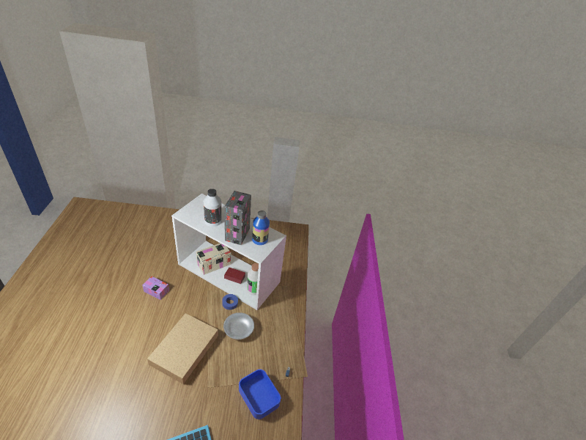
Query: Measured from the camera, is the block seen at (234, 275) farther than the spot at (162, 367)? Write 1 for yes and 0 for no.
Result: 1
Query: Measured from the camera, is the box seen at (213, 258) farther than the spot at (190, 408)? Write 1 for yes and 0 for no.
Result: 1
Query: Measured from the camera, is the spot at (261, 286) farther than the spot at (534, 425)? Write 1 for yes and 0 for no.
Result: 0
